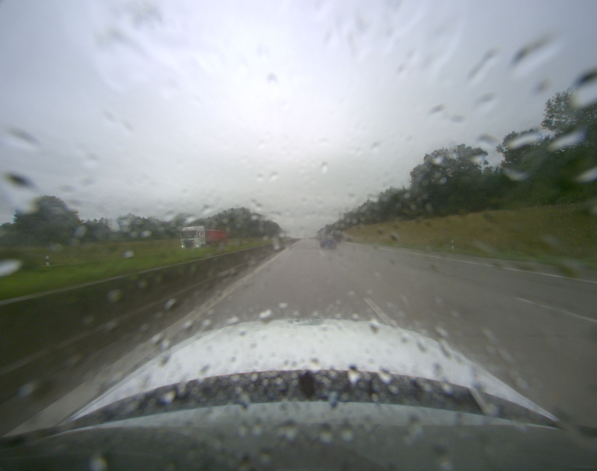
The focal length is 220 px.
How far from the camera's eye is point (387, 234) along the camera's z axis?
151 ft

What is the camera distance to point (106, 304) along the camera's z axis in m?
3.41

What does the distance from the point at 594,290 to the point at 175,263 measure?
1085cm

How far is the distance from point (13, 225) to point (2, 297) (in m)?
45.9

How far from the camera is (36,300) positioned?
2608 millimetres

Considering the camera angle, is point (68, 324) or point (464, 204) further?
point (464, 204)

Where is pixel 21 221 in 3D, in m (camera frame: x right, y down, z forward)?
(-39.13, -1.74, 31.06)

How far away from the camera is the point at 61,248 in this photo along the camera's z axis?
27.2m

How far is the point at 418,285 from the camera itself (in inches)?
261

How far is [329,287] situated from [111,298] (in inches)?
196

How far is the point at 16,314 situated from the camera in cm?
238

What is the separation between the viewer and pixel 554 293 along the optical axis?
5653mm

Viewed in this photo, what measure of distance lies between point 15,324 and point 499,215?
32.7 metres

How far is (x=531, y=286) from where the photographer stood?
638cm

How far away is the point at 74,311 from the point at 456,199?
73833 mm

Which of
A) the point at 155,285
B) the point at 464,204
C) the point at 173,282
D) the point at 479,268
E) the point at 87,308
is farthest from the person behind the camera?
the point at 464,204

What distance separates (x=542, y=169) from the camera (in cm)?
1783

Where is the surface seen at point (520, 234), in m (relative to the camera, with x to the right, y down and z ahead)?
(17.18, -0.02, 17.63)

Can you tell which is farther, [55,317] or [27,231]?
[27,231]

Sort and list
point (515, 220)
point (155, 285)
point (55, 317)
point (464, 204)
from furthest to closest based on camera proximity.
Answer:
point (464, 204)
point (515, 220)
point (155, 285)
point (55, 317)

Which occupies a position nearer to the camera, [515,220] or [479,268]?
[479,268]

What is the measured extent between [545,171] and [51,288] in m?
27.8

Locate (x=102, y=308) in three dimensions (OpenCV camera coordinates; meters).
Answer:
(-2.97, 1.08, 3.32)
